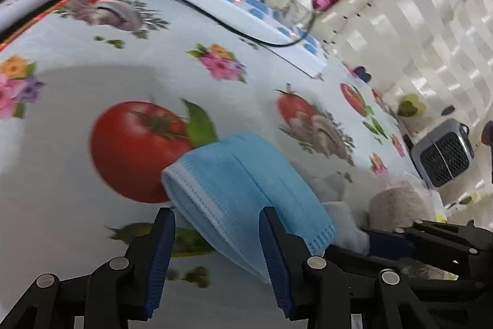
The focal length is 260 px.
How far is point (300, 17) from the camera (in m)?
0.382
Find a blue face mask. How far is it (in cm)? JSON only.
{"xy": [221, 185], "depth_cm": 12.6}
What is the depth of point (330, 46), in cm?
40.9
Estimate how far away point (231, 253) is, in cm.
11.9
